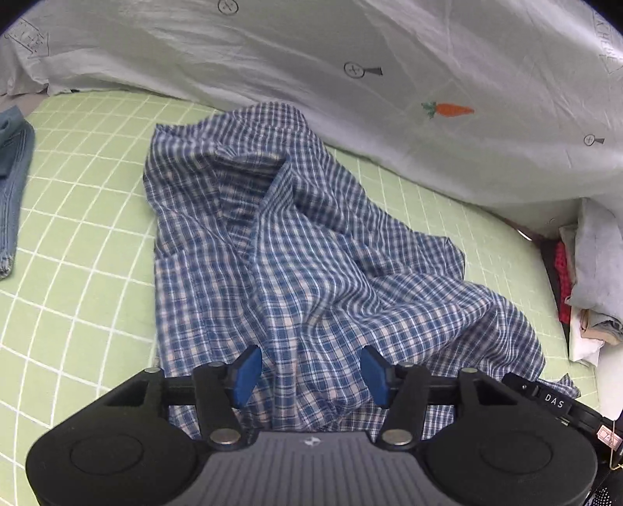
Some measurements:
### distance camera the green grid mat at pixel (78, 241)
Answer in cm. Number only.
20.5

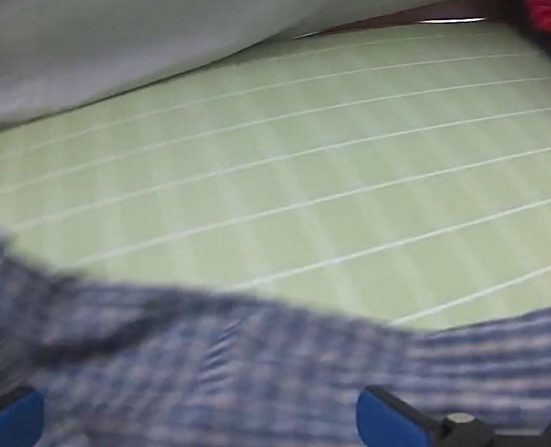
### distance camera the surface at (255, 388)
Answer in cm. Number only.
19.6

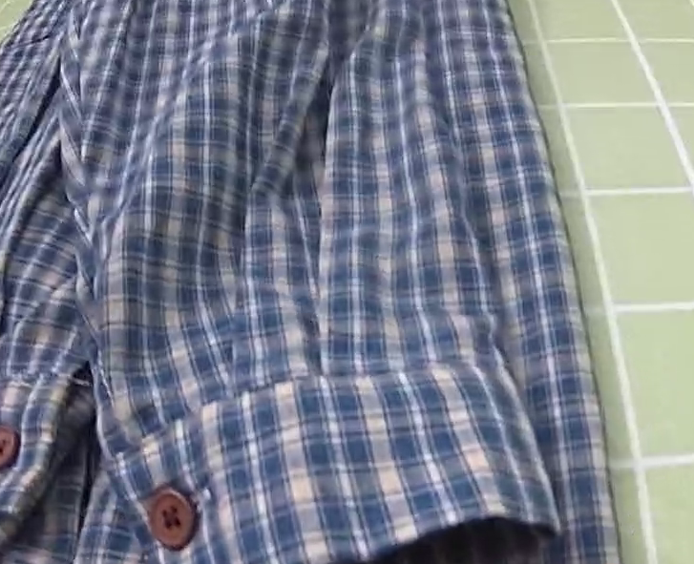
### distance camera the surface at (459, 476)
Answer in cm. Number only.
12.5

